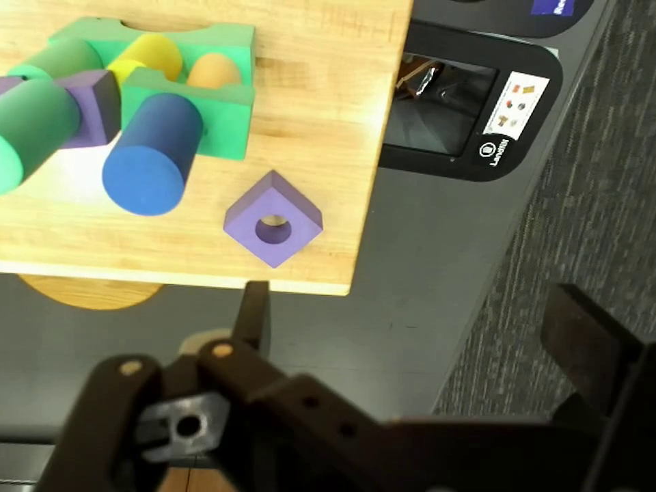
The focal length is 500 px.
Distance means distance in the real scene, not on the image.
Query: How far does the spot at (434,414) sit from the spot at (262,184)?
Result: Around 203.5 centimetres
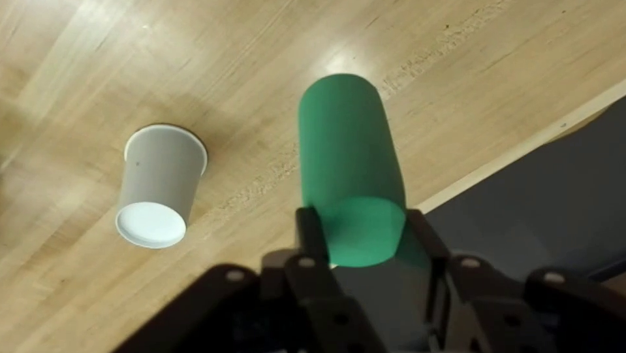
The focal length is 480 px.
Query: How far does the spot at (29,193) sit from the spot at (504,255)?
Result: Around 203.2 centimetres
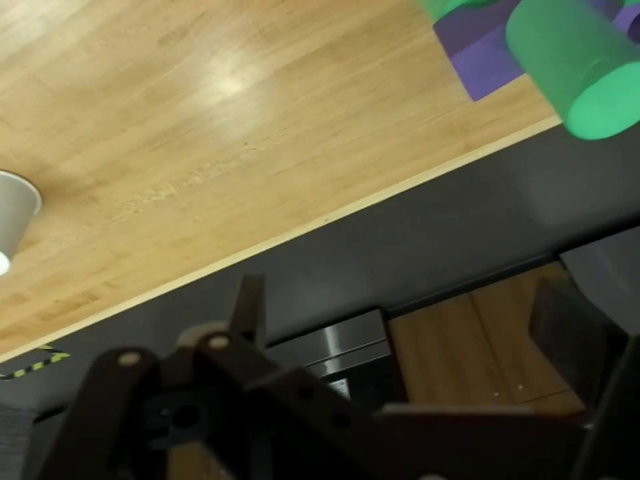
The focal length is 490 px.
Query: How far does the spot at (408,237) sit from the spot at (598,54)?
Result: Around 202.5 centimetres
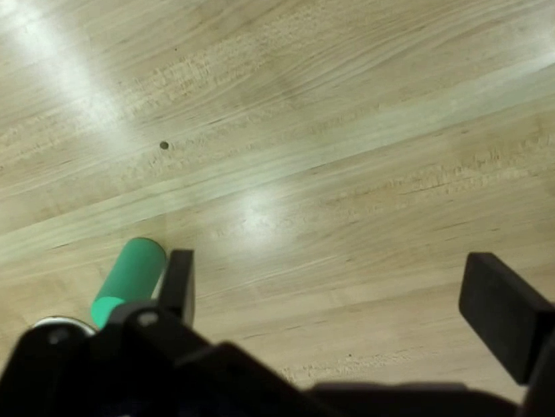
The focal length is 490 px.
Query: How far does the spot at (144,76) sit from the spot at (403,19)?
Result: Around 17.2 centimetres
